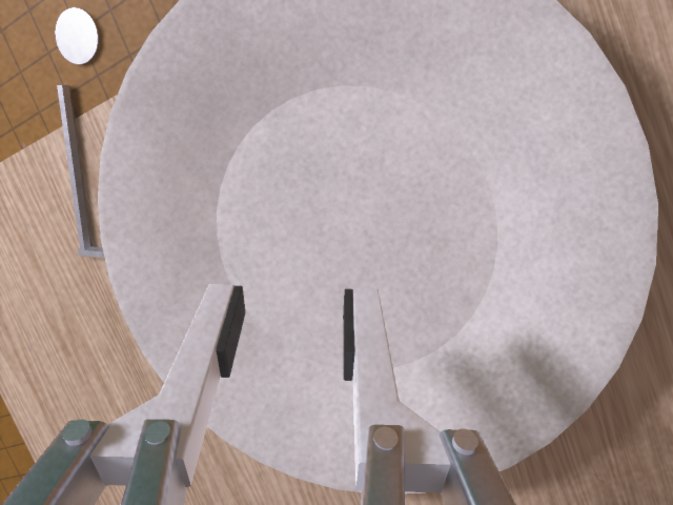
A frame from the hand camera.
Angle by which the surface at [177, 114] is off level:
29°
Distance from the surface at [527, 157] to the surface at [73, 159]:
19.3 cm
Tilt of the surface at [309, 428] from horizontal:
29°
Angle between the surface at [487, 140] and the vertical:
68°
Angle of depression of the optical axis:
69°
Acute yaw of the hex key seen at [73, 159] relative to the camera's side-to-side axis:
90°
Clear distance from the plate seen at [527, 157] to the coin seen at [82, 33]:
4.2 cm
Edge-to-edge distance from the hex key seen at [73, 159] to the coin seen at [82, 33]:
1.0 cm
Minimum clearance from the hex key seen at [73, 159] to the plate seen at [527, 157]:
1.9 cm
